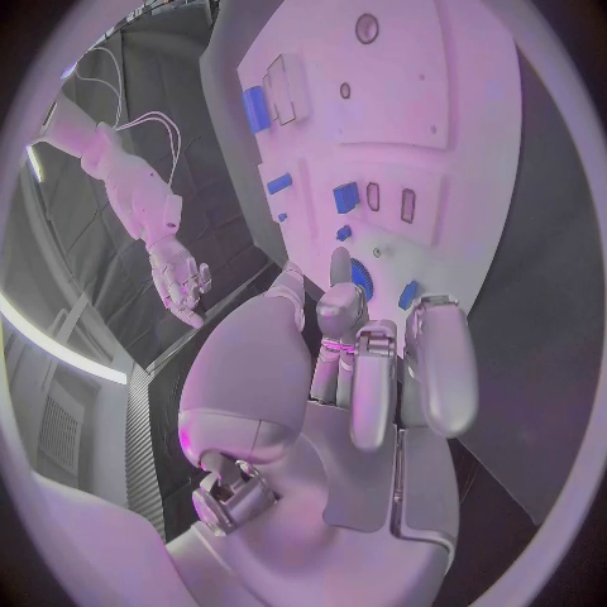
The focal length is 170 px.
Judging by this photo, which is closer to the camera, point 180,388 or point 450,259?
point 450,259

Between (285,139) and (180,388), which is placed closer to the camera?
(285,139)

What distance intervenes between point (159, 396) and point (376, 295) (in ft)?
4.63

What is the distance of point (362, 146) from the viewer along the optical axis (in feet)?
0.43

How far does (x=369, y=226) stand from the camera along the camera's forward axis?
182mm

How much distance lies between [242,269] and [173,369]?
84.0 centimetres

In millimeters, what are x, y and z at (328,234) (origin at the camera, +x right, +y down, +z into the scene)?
(34, -90, 260)

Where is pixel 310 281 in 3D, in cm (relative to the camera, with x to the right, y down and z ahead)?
(0.9, -4.7, 41.1)

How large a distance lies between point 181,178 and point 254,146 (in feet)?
2.72

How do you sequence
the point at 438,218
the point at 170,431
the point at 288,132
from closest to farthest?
the point at 438,218, the point at 288,132, the point at 170,431

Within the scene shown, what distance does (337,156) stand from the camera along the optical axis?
0.16 meters

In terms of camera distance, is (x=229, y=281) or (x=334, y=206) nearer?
(x=334, y=206)

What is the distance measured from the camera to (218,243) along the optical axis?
1.12 meters

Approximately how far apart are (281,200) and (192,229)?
978mm

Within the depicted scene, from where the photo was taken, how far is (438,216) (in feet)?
0.35

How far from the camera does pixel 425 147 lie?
8.6cm

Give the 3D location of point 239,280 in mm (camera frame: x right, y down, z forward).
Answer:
(-564, -170, 1359)

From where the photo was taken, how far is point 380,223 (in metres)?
0.16

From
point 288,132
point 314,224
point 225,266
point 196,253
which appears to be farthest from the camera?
point 225,266

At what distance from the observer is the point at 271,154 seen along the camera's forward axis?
0.879ft

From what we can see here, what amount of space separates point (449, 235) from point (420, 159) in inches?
2.16

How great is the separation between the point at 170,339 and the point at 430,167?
1.53 m

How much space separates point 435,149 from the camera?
0.08 metres
